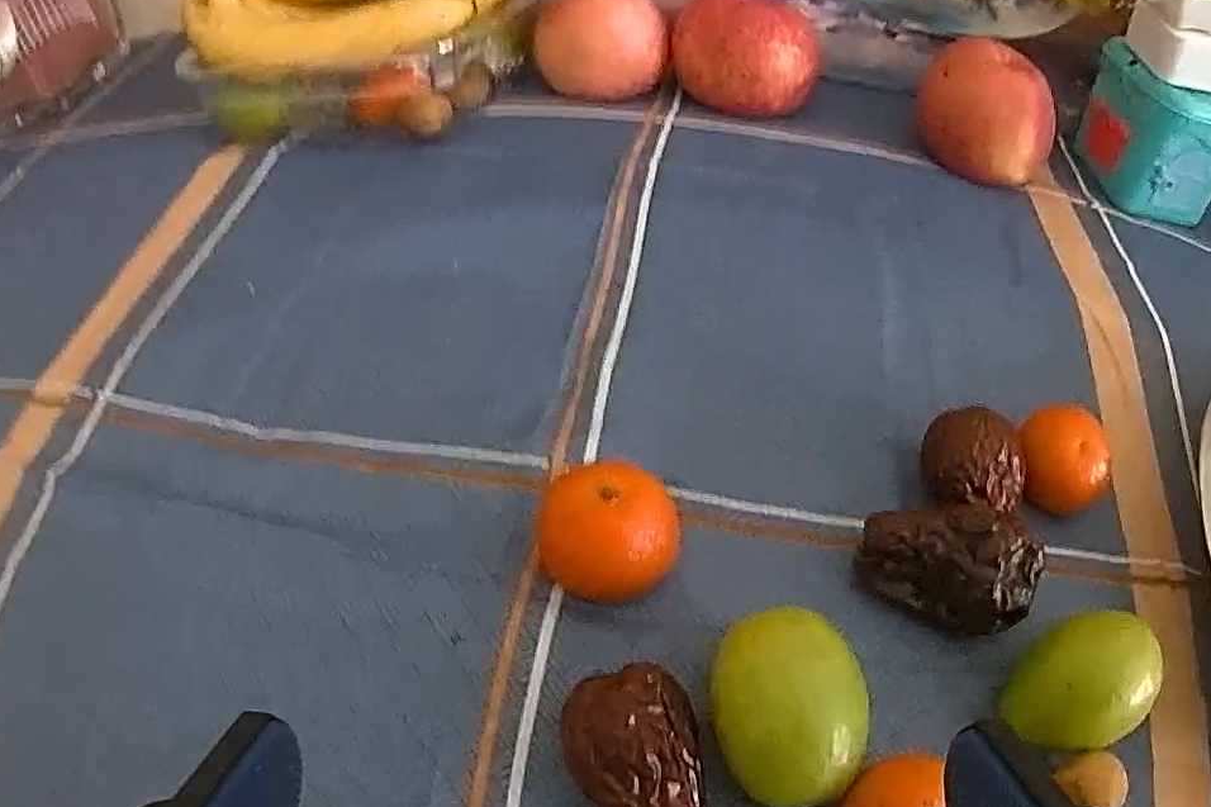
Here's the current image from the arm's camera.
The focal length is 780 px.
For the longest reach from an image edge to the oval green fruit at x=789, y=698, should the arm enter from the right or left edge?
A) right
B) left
B) left
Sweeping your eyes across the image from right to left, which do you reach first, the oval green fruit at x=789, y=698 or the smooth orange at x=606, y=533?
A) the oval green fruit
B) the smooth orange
A) the oval green fruit
